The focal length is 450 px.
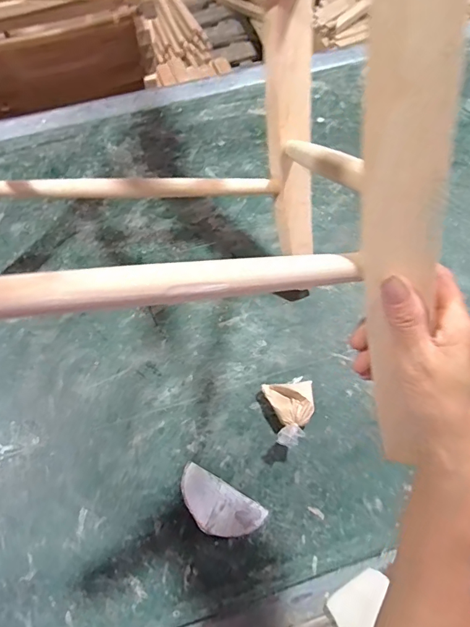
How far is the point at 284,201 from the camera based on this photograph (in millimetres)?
594

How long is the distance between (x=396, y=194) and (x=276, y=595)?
1.566 ft

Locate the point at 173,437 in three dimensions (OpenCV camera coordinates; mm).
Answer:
(-81, 162, 586)

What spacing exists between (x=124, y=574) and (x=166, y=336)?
0.301 metres

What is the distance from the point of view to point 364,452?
0.575m

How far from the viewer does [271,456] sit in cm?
57.6

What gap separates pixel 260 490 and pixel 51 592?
0.871ft

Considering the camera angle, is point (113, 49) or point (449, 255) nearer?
point (449, 255)

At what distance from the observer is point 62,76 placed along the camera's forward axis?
3.550 feet

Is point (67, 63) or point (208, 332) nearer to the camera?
point (208, 332)

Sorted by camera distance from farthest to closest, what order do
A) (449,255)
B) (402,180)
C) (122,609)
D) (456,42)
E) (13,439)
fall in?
(449,255), (13,439), (122,609), (402,180), (456,42)

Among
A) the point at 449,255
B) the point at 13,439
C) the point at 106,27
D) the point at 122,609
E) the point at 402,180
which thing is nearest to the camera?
the point at 402,180

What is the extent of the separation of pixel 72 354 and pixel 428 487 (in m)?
0.496

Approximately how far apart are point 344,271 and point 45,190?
18.00 inches

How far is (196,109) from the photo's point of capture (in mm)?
824

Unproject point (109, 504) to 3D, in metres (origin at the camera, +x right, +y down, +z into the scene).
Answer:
(-0.156, 0.237, 0.555)

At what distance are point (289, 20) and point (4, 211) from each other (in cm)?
51.0

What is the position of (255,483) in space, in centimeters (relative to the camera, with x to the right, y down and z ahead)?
(2.5, 21.5, 56.4)

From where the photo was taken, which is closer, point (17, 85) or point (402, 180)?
point (402, 180)

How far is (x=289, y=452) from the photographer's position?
57.8cm

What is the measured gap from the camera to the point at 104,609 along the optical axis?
0.508 meters

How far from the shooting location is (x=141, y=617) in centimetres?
50.3

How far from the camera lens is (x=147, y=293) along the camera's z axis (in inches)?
10.30
